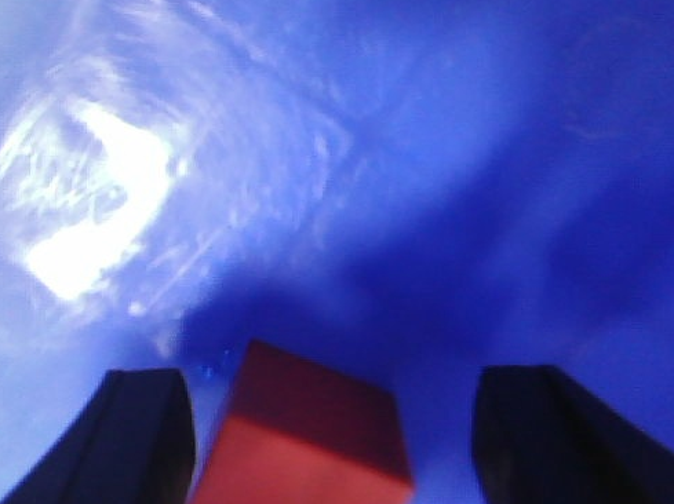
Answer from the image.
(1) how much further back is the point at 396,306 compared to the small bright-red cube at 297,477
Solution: Estimated 3.1 cm.
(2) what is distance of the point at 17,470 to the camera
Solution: That's 15.7 cm.
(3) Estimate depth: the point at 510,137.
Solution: The camera is 15.0 cm from the point at 510,137.
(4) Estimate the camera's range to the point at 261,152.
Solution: Roughly 14.8 cm.
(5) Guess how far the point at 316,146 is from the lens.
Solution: Depth: 14.9 cm.
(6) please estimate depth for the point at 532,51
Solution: The camera is 14.7 cm from the point at 532,51.
